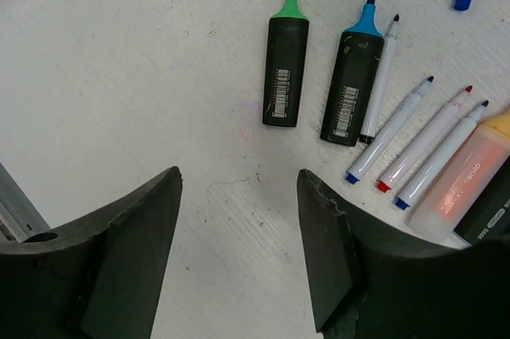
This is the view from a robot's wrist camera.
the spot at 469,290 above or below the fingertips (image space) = below
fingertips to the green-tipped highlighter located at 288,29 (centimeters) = 12.4
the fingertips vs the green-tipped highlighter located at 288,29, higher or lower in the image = lower
